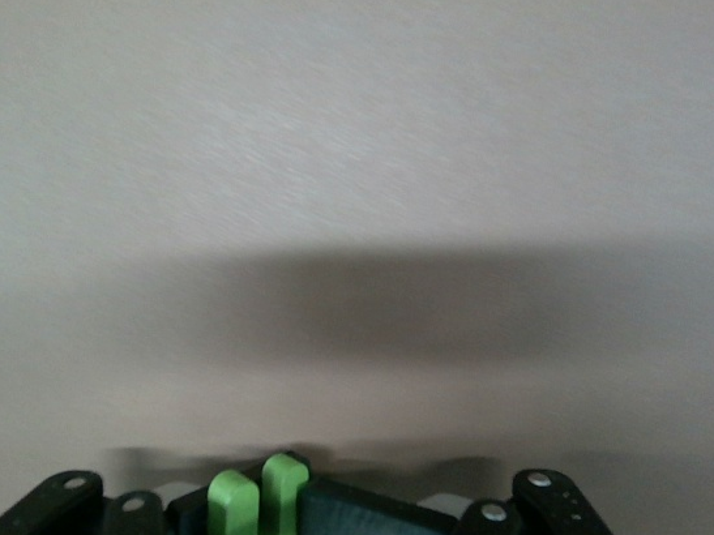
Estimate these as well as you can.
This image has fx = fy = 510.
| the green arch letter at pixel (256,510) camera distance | 11.8 cm |
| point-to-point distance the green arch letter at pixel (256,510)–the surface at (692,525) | 11.2 cm |
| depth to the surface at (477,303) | 13.2 cm |
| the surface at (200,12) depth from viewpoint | 12.8 cm |
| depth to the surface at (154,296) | 13.6 cm |
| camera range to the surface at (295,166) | 13.1 cm |
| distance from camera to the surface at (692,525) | 13.5 cm |
